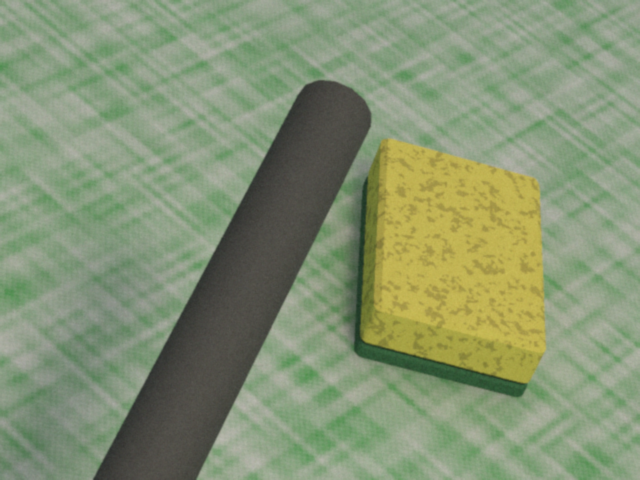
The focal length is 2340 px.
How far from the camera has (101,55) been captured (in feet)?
2.806

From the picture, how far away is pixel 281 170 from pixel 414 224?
0.191 m

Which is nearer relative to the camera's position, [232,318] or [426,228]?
[232,318]

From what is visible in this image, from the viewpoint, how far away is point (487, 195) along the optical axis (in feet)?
2.694

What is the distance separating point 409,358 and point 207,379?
0.717 feet

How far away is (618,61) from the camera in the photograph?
956 millimetres

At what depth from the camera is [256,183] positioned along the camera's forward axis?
0.611 meters

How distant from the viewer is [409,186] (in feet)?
2.662

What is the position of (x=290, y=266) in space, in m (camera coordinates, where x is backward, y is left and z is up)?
(-0.597, 0.008, -0.007)

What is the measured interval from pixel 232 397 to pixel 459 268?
0.748ft

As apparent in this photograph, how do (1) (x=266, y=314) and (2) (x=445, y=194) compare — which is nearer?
(1) (x=266, y=314)

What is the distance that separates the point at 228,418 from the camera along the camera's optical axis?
2.416ft

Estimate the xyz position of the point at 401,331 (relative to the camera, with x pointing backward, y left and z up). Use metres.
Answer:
(-0.766, -0.027, -0.030)

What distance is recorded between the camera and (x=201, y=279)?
0.589m

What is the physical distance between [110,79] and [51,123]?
0.038m

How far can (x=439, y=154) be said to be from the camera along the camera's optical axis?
2.724 feet

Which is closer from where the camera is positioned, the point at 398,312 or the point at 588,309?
the point at 398,312
